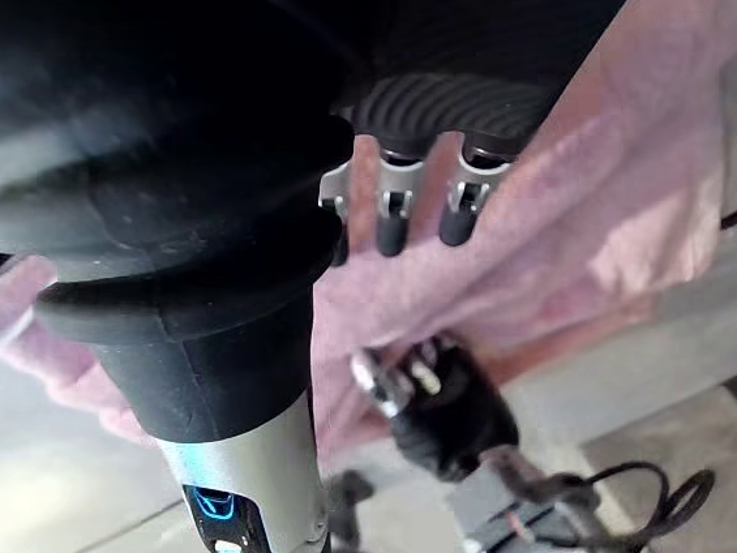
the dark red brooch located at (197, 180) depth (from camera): dark red brooch not visible
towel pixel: (604, 191)
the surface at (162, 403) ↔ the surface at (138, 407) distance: 6 millimetres
